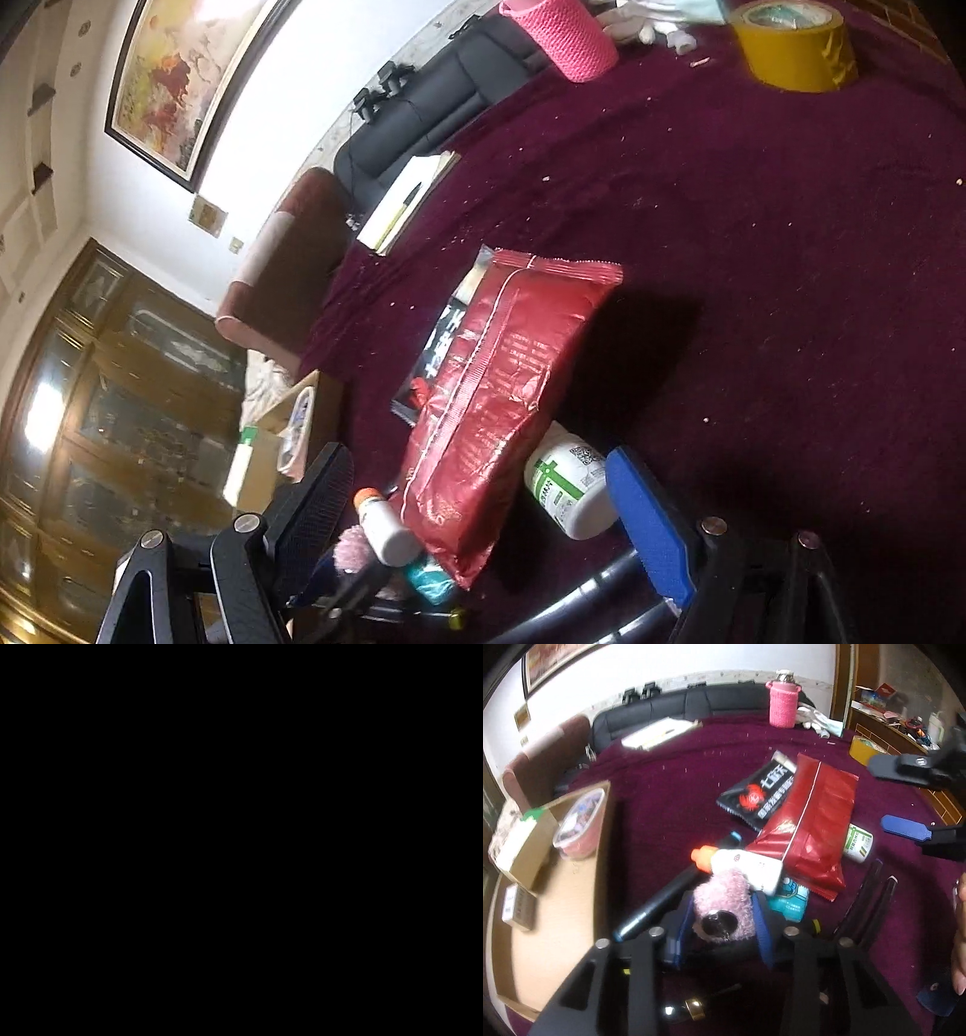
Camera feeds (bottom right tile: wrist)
The depth of point 658,833 exceeds that of the black marker @ 658,903 by 6.5 cm.
The black snack pouch @ 761,795 lies at roughly 18.5 cm from the camera.
The distance from the camera to point 596,775 is 32.0 cm.
